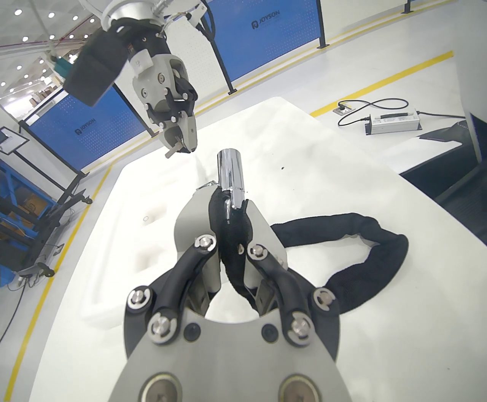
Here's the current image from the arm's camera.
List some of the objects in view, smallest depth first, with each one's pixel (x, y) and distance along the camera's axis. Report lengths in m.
- white power adapter: [408, 119]; 0.964 m
- cardboard box: [34, 204]; 2.224 m
- blue partition panel: [250, 34]; 2.288 m
- blue partition panel: [81, 134]; 2.747 m

